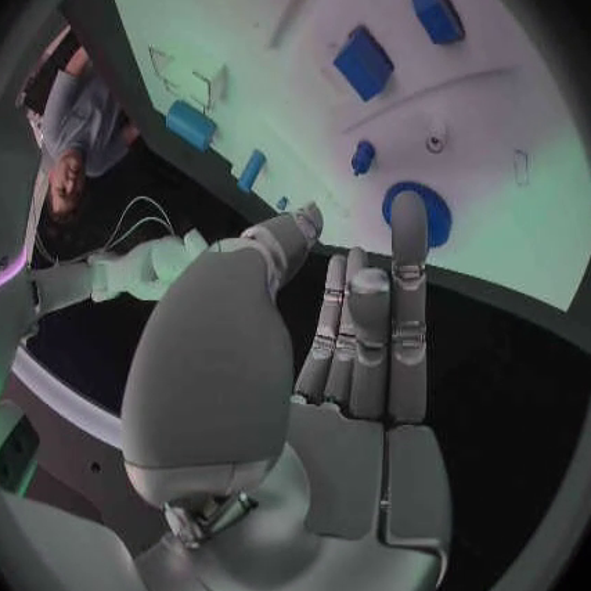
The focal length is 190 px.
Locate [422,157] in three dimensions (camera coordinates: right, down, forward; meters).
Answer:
(0.081, -0.069, 0.090)

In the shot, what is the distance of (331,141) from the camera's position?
0.13 m

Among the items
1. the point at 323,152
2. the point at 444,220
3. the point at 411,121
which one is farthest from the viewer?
the point at 323,152

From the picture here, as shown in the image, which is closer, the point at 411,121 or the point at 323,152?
the point at 411,121

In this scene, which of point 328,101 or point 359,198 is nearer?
point 328,101

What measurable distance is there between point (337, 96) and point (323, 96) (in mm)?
10

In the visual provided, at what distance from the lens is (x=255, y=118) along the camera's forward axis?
14.5cm

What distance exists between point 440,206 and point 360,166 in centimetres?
6.2

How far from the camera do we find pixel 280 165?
20.0 cm

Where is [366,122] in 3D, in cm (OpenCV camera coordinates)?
(4.6, -8.8, 9.6)

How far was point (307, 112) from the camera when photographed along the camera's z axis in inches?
4.49

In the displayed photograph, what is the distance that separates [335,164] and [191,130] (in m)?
0.17

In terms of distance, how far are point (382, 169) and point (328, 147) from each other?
46mm

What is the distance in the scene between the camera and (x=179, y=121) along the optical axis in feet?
0.52

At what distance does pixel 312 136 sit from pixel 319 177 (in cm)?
5.0

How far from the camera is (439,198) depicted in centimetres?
10.4

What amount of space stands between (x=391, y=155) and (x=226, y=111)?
164mm

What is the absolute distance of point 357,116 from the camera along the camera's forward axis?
0.10 metres

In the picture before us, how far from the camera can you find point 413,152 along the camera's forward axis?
0.09 meters

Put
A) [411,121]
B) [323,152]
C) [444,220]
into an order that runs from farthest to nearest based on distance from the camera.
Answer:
[323,152], [444,220], [411,121]

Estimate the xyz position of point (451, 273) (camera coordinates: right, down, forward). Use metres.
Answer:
(0.192, -0.021, 0.184)

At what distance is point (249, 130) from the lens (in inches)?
6.60

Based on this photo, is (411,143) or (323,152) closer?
(411,143)
